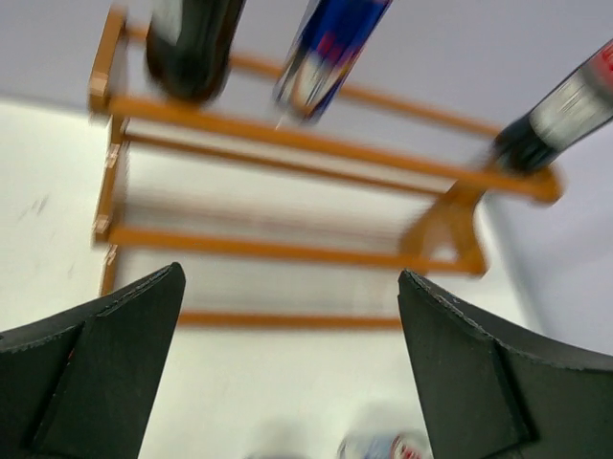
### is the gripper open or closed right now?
open

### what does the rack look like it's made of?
wood, by the look of it

### Give the lateral move that would center the gripper on the spot located at (192, 48). I need it in inches. Number only. Positive means right.
-2.9

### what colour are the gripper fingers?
black

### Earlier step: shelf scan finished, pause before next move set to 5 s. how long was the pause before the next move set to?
5 s

### The spot located at (330, 48), relative to the gripper: left side or right side?
right

